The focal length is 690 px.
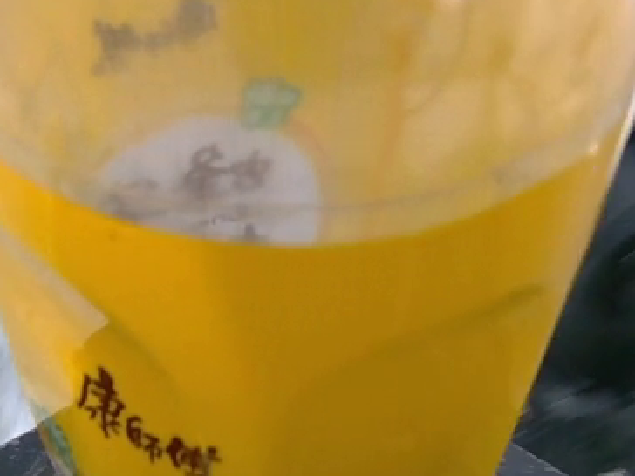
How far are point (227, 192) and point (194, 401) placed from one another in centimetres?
1.9

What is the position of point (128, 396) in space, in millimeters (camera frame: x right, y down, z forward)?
(-17, 14, 60)

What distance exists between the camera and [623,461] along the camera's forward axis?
34.4 cm

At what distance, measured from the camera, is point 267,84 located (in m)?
0.053

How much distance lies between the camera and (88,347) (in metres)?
0.058

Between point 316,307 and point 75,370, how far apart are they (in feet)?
0.077

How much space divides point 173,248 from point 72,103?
14 mm

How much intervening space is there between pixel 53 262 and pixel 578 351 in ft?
1.137

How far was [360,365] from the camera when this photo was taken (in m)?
0.057

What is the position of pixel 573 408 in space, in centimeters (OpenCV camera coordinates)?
(13.9, 9.3, 36.5)

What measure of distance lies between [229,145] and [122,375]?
0.073ft

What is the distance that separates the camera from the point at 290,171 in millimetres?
52

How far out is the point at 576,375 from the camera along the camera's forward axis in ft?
1.205

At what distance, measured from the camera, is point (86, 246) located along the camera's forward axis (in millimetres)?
53

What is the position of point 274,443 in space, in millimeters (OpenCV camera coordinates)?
(-4, 18, 60)

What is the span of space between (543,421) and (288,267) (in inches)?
13.64

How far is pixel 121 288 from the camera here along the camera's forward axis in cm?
5.4

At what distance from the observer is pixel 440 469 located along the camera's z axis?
2.81 inches
